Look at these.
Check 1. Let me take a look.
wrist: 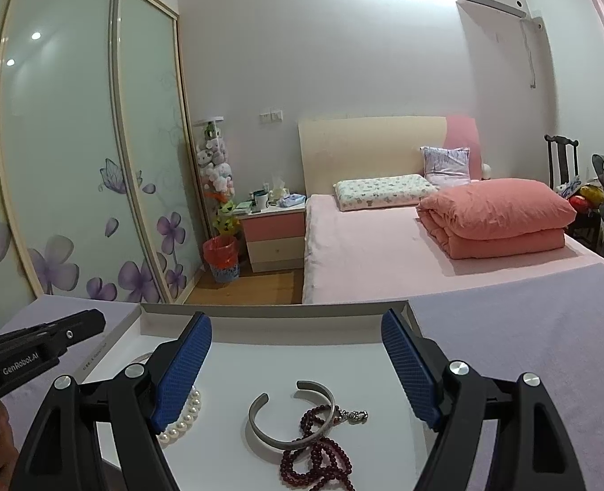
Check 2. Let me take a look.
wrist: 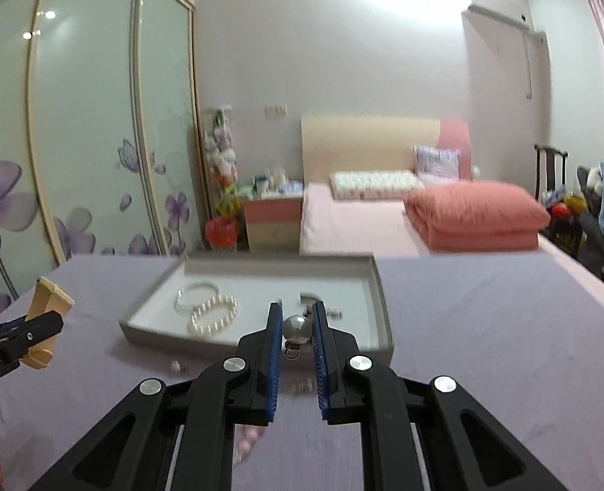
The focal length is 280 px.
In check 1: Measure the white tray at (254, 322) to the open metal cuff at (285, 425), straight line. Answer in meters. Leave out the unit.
0.13

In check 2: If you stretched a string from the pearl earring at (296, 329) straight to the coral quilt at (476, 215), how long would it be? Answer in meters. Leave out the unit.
1.19

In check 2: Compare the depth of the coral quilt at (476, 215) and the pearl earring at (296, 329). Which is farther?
coral quilt

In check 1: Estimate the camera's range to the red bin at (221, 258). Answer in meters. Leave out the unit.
1.85

